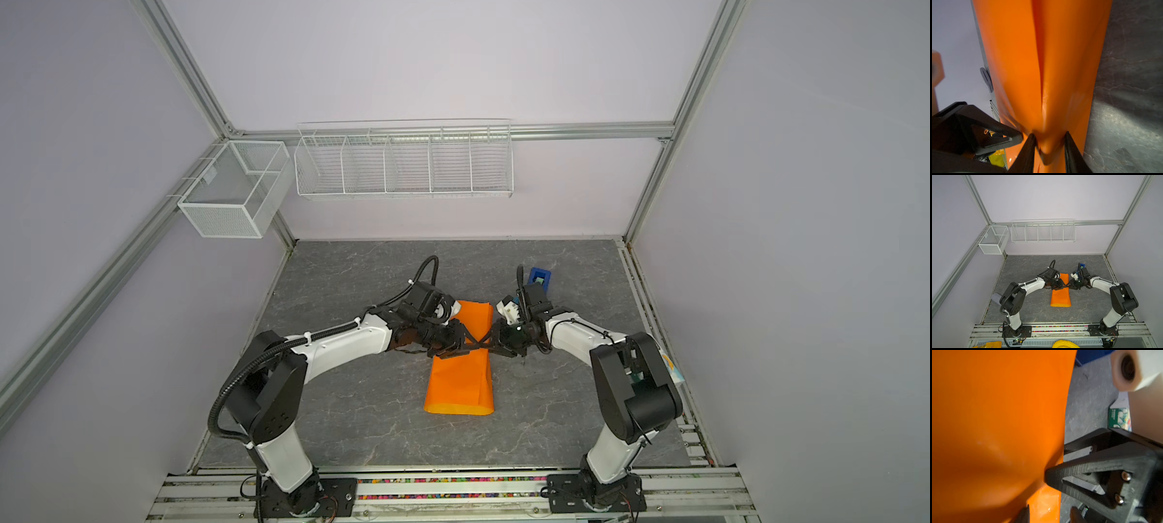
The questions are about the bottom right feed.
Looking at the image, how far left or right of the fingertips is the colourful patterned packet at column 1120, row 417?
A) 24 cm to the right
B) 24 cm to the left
A

